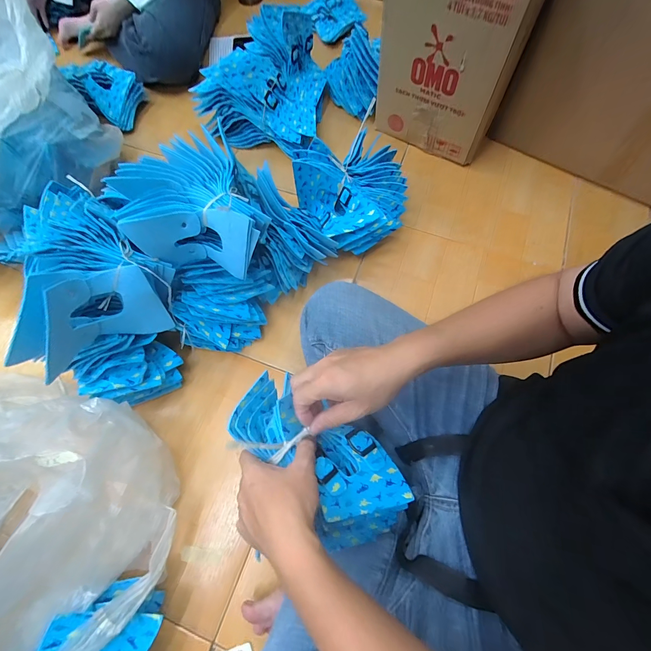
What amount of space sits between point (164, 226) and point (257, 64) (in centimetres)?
50.0

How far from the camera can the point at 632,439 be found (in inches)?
7.31

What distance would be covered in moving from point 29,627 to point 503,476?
0.616 metres

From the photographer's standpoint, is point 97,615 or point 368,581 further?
point 97,615

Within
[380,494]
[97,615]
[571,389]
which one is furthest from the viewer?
[97,615]

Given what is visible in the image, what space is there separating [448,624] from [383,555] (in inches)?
3.41

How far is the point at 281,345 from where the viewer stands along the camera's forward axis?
61.8cm

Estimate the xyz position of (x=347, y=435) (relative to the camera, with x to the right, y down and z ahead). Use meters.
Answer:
(0.026, 0.131, 0.381)

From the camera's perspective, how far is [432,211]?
2.381 ft

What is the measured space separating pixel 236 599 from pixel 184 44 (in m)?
1.223

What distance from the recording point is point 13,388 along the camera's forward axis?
543 mm

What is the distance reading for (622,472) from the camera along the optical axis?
0.616ft

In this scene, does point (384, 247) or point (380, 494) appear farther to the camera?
point (384, 247)

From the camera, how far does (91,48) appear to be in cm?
98.2

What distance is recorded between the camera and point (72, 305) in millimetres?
420

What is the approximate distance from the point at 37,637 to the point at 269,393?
43.2 cm

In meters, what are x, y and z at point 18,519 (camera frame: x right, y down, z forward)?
(-0.502, 0.318, 0.525)

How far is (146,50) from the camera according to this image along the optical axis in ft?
2.622

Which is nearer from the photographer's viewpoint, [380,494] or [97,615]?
[380,494]

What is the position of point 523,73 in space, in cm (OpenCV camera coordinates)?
(39.7, -50.4, 64.1)

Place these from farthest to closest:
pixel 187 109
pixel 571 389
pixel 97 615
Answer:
pixel 187 109 > pixel 97 615 > pixel 571 389

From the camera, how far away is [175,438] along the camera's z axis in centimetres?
56.0
